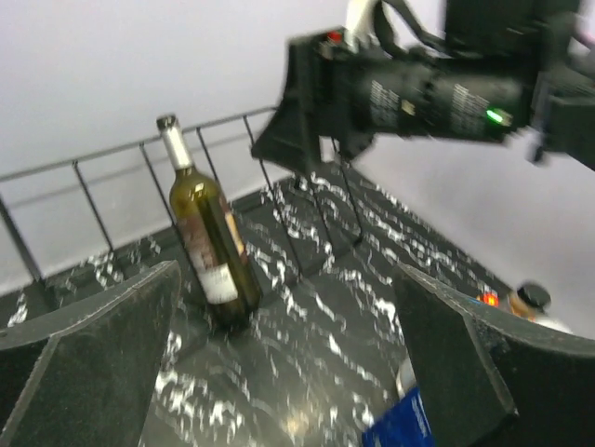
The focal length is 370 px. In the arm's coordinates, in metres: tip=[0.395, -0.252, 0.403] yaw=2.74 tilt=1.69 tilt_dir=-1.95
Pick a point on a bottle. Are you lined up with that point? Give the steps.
Bottle: at (205, 221)
Spot straight below the gripper: below the image
Gap right in the image ≈ -0.068 m
Gap up in the image ≈ 0.259 m
Image right, in the arm's axes = (cos(yaw), sin(yaw)) = (cos(2.74), sin(2.74)) = (-0.920, 0.391)
Image up, in the arm's axes = (-sin(yaw), cos(yaw)) = (-0.391, -0.920)
Move = gap right * image right + gap up * image up = -0.068 * (-0.920, 0.391) + 0.259 * (-0.391, -0.920) = (-0.039, -0.265) m
Goal = tip + move = (0.395, -0.252) + (-0.039, -0.265) = (0.356, -0.517) m
Length of the move = sqrt((-0.039)^2 + (-0.265)^2) = 0.268 m
Lined up (within 0.02 m)? 0.268 >= 0.02, so no
